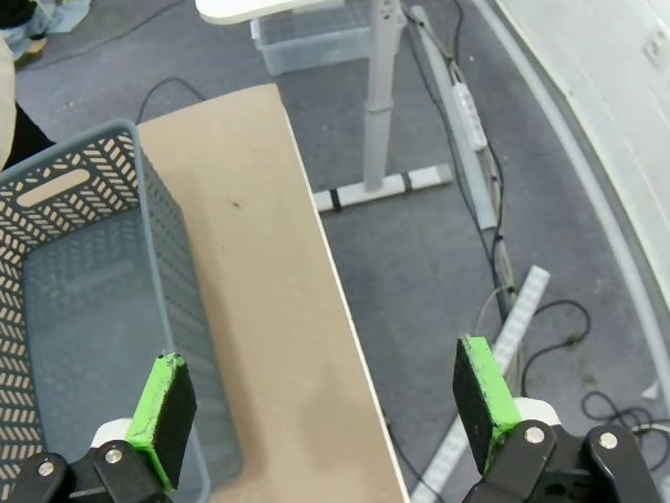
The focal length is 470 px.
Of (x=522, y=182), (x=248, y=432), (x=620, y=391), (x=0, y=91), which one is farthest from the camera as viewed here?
(x=522, y=182)

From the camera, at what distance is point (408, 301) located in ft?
4.327

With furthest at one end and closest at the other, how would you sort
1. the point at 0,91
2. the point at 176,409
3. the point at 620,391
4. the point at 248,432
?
1. the point at 620,391
2. the point at 0,91
3. the point at 248,432
4. the point at 176,409

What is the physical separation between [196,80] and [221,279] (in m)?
1.439

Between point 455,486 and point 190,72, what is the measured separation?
1.665m

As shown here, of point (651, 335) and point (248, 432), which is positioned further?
point (651, 335)

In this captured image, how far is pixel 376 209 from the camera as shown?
4.665 ft

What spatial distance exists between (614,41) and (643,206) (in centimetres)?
50.1

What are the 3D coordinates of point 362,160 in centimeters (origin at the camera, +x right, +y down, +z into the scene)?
(8.6, -29.1, 147.6)

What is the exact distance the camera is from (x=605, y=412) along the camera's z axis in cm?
116.0

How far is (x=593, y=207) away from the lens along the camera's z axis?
1.377m

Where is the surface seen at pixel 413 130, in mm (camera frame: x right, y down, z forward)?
(260, -401, 1506)

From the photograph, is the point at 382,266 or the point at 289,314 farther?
the point at 382,266

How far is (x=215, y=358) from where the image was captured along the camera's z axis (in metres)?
0.393

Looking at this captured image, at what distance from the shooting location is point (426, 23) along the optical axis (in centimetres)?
165.9

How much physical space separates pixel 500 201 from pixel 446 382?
0.584 metres

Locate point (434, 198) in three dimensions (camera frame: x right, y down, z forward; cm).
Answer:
(30.5, -16.3, 142.0)

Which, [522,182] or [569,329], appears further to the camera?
[522,182]

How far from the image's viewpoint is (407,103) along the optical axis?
1545mm

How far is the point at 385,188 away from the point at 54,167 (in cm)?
113.4

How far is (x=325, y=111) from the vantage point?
5.084ft

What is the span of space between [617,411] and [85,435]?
1.360 metres

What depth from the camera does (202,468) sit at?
0.821ft
